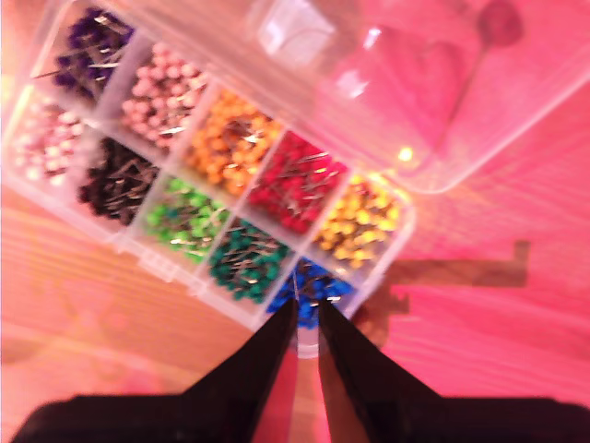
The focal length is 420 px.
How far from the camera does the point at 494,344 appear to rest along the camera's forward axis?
15.7cm

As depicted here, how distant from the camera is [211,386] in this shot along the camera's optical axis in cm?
8.1

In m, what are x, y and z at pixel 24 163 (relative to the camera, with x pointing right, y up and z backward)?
(-0.090, 0.019, -0.136)

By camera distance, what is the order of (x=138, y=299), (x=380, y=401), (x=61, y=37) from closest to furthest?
(x=380, y=401) → (x=61, y=37) → (x=138, y=299)

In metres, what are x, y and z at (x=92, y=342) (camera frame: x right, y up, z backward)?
(-0.082, -0.047, -0.164)

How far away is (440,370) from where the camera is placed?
16.1 centimetres

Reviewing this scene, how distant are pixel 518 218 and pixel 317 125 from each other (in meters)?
0.077

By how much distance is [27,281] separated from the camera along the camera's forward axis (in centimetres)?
15.9

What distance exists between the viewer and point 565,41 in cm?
13.2

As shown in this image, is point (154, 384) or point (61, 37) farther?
point (154, 384)

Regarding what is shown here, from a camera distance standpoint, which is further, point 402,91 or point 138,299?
point 138,299

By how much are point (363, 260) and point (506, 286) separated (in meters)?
0.056

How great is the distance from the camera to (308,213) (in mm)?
141

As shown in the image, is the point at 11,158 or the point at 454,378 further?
the point at 454,378

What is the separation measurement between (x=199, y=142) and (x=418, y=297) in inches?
3.73

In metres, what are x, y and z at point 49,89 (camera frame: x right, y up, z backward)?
(-0.078, 0.041, -0.130)

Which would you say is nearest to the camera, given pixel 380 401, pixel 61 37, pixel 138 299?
pixel 380 401

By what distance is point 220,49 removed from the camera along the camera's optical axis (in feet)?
0.429

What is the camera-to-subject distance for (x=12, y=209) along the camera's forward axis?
15.3 centimetres

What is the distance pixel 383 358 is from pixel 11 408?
167mm

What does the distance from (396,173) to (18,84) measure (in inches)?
5.19

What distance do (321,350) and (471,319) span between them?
2.70 inches

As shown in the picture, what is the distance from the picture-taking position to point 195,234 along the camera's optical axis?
0.142 m
